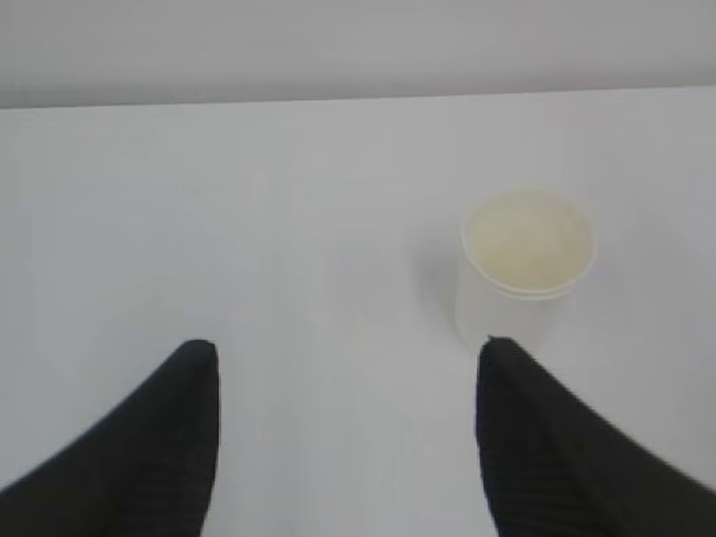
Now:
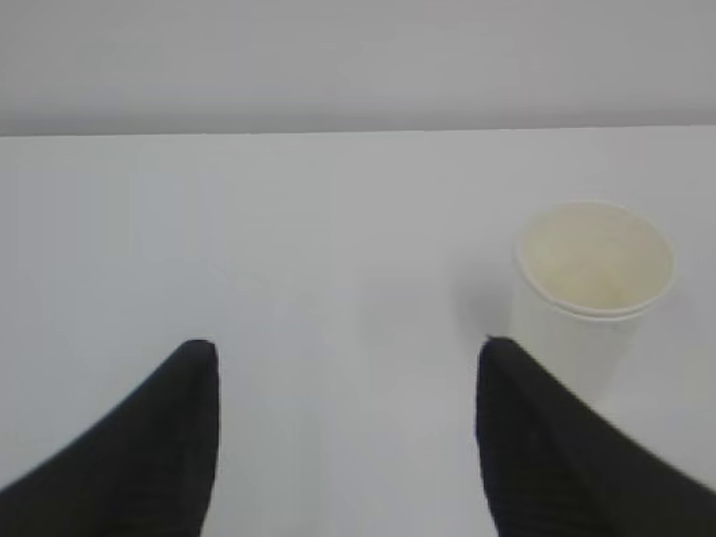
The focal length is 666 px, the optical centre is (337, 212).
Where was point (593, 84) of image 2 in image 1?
[542, 59]
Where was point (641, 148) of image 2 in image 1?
[584, 120]
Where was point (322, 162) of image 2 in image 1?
[292, 139]
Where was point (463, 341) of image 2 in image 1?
[420, 308]
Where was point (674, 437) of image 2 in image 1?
[594, 386]
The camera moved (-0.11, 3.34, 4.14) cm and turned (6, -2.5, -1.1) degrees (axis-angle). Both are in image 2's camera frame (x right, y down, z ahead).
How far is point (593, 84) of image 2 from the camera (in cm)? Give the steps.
In image 1: (542, 59)
Lens distortion: small
With the camera's turn undone = (542, 59) rotated by (-6, 2.5, 1.1) degrees = (572, 133)
Shift in y = 133 − 84 = 49 px
Pixels from centre = 133 − 212 = -79 px
Depth = (focal length × move down − pixels from centre × move ahead) ÷ shift = (666 × 3.34 − (-79) × 4.14) ÷ 49 = (2224.44 − (-327.06)) ÷ 49 = 2551.5 ÷ 49 = 52.1 cm
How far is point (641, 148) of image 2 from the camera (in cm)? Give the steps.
In image 1: (584, 120)
Lens distortion: small
With the camera's turn undone = (584, 120) rotated by (-6, 2.5, 1.1) degrees = (616, 194)
Shift in y = 194 − 148 = 46 px
Pixels from centre = 194 − 212 = -18 px
Depth = (focal length × move down − pixels from centre × move ahead) ÷ shift = (666 × 3.34 − (-18) × 4.14) ÷ 46 = (2224.44 − (-74.52)) ÷ 46 = 2298.96 ÷ 46 = 50.0 cm
